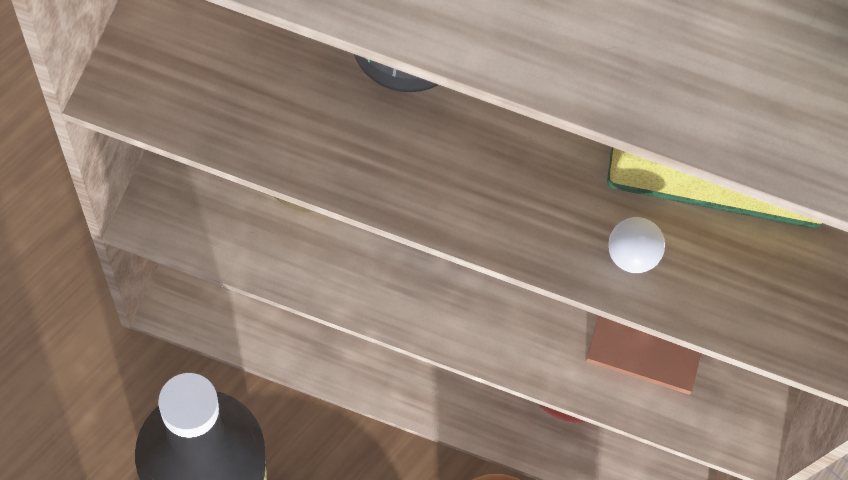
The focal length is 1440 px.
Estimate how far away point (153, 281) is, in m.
1.070
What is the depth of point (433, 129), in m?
0.748
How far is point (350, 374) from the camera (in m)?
1.058
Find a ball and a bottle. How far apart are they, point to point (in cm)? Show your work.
Ball: pixel (636, 245), depth ≈ 70.5 cm
Bottle: pixel (199, 435), depth ≈ 75.2 cm
Difference in the image plane ≈ 24.3 cm
Depth difference = 75.2 - 70.5 = 4.7 cm
Straight-line distance = √(difference in the image plane² + depth difference²) = √(24.3² + 4.7²) = 24.8 cm
